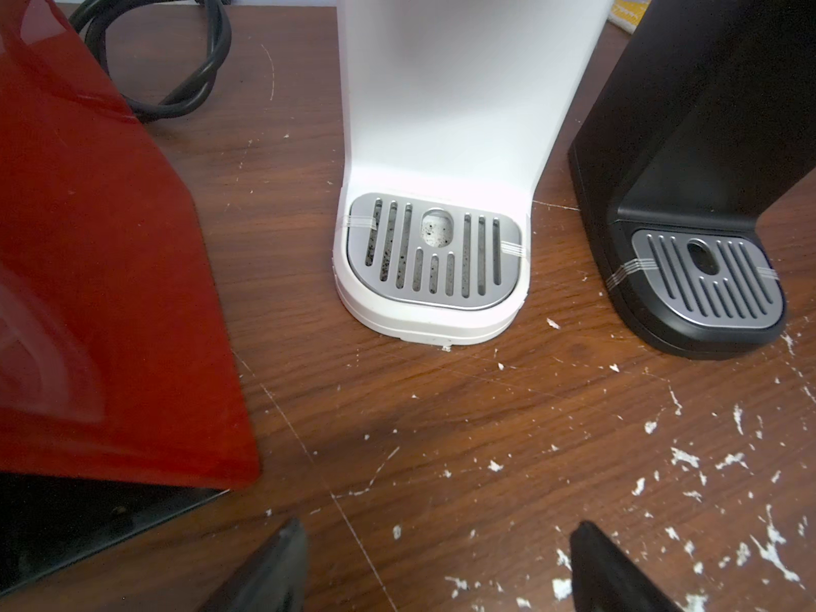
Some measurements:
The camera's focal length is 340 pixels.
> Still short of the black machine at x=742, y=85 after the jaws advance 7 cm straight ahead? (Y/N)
Y.
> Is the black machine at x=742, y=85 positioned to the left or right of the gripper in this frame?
right
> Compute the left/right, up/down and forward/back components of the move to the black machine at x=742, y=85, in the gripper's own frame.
Right by 15.3 cm / up by 10.9 cm / forward by 13.9 cm.
